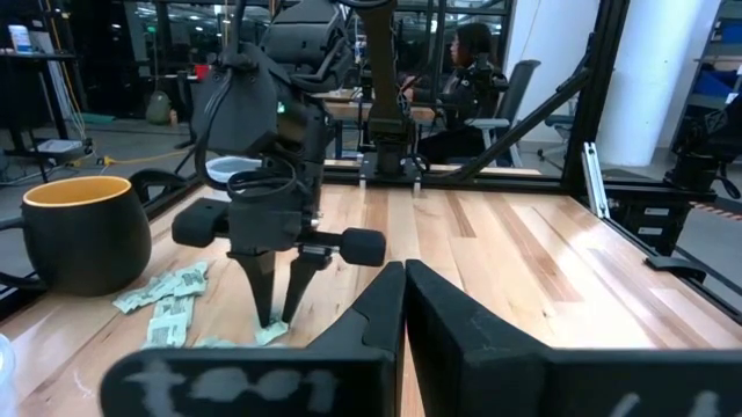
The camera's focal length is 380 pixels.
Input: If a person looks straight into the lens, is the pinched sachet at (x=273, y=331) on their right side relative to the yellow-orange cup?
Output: No
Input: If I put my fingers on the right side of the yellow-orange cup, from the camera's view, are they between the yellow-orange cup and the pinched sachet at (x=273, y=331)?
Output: Yes
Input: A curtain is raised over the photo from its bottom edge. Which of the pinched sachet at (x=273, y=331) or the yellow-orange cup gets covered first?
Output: The pinched sachet
